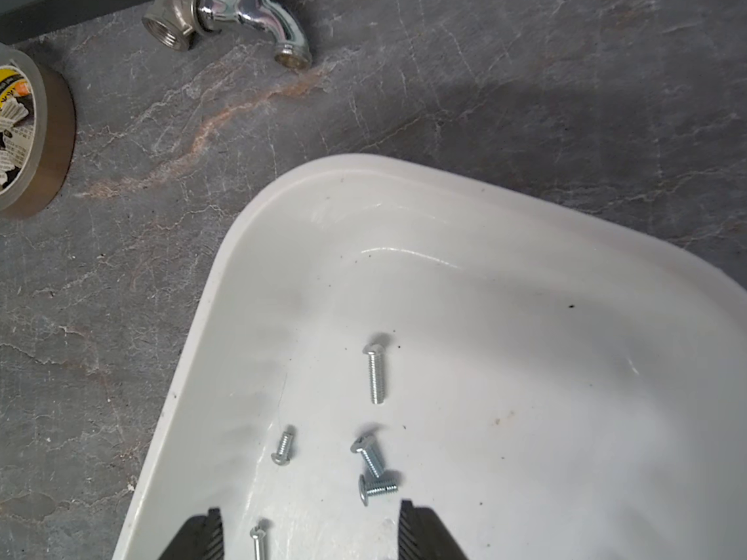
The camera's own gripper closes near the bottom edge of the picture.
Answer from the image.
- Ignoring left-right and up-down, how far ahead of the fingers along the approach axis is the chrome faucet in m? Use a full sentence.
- For the fingertips to be even with the chrome faucet, the arm must advance 0.198 m.
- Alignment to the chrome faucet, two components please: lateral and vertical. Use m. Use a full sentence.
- You point straight at the chrome faucet after moving 0.060 m left and 0.111 m up.
